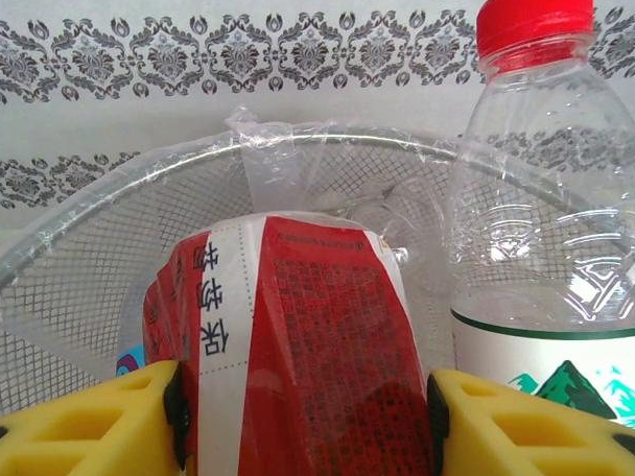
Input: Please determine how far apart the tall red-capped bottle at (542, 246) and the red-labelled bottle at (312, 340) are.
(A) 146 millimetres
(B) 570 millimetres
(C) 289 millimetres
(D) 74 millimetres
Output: (D) 74 millimetres
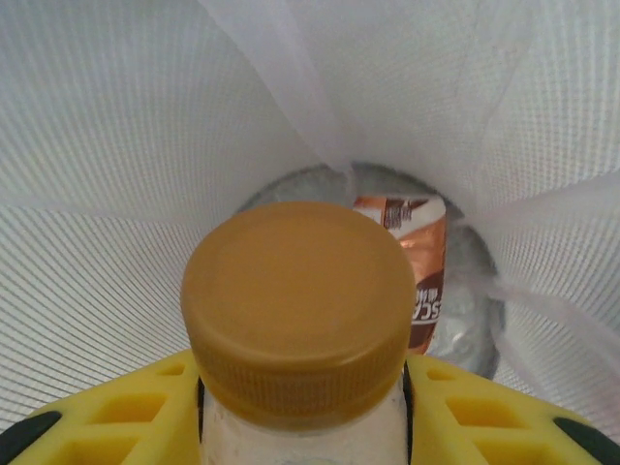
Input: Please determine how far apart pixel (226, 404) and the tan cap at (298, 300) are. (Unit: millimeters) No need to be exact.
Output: 22 millimetres
